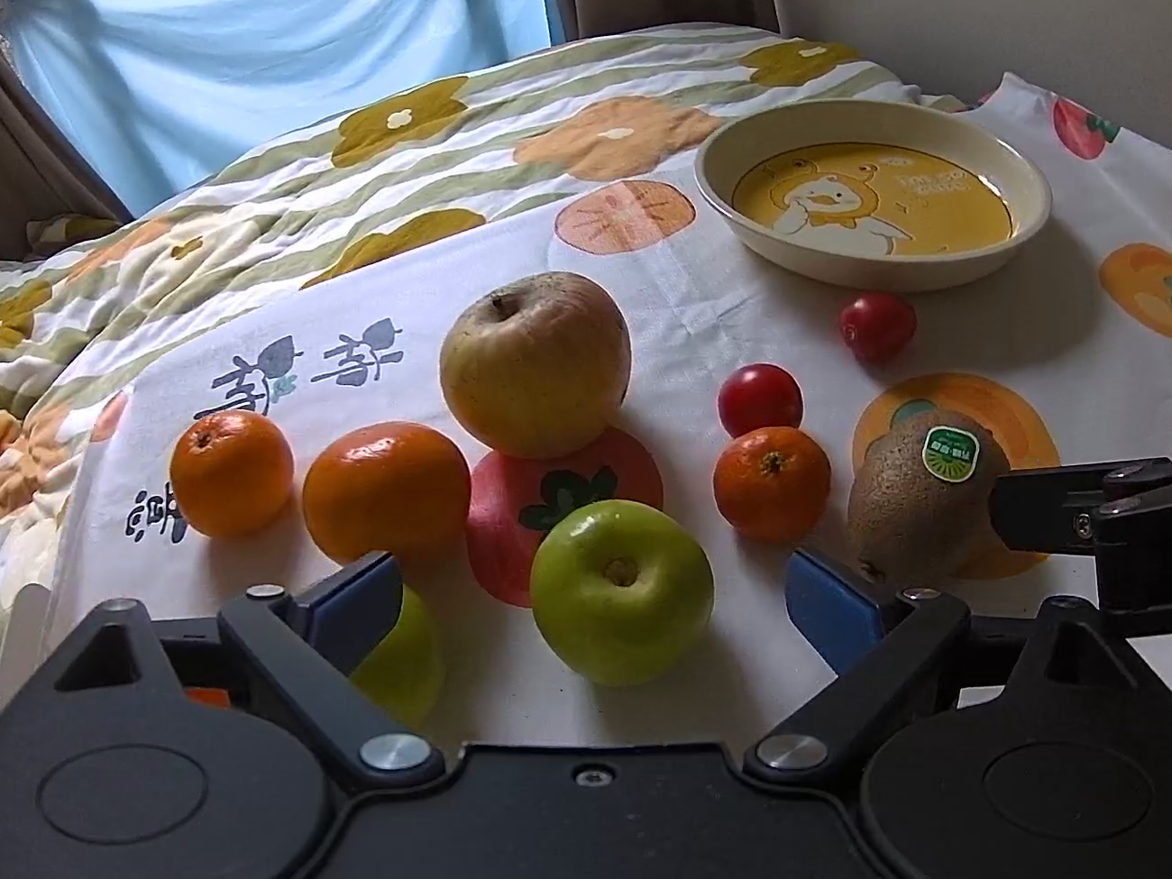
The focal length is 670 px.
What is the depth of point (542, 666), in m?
0.205
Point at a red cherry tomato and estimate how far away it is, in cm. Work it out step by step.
Location: (758, 398)
Edges: (717, 405), (800, 390)
Size in pixels = √((800 − 717)² + (405 − 390)²) = 84 px
Actual size ≈ 3.1 cm
Distance from the camera = focal length × actual size / size in pixels = 670 × 3.1 / 84 = 24.7 cm
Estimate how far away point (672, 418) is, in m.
0.270
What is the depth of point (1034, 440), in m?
0.225
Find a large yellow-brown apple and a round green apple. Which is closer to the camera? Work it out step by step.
Large yellow-brown apple: pixel (535, 362), depth ≈ 23.1 cm
Round green apple: pixel (623, 603), depth ≈ 16.9 cm
Comparison: 16.9 < 23.1
Answer: round green apple
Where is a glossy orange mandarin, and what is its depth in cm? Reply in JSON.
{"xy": [387, 488], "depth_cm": 21.4}
